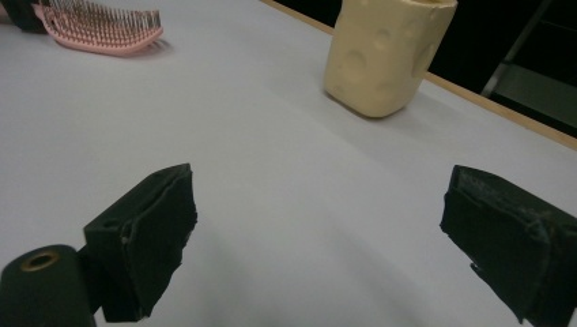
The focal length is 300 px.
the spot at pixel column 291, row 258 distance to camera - 17 cm
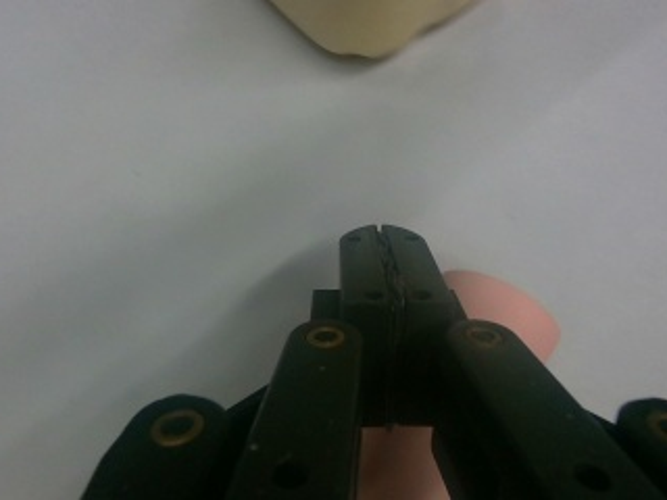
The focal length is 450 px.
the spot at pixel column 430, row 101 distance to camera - 15 cm
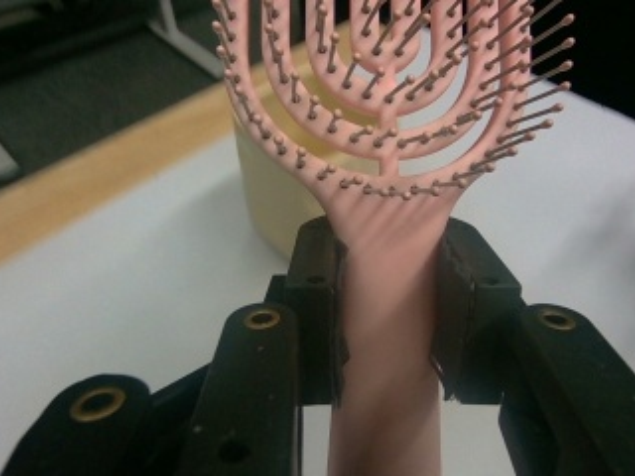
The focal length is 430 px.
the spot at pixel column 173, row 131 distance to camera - 46 cm
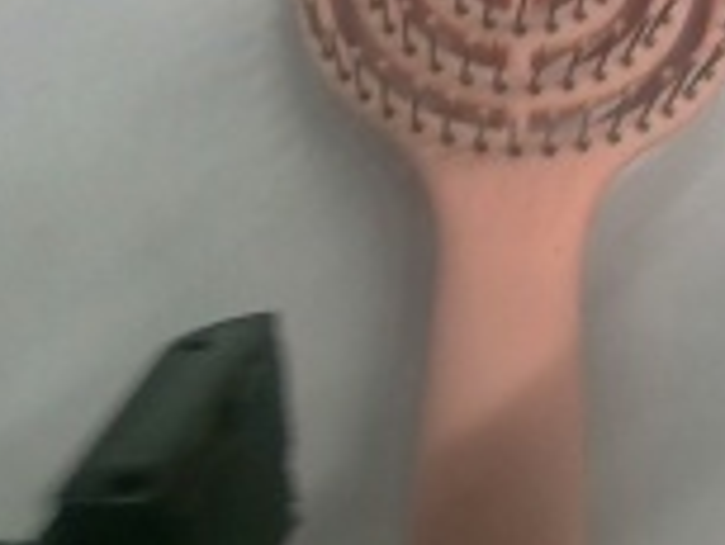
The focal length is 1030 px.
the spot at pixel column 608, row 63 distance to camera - 15 cm
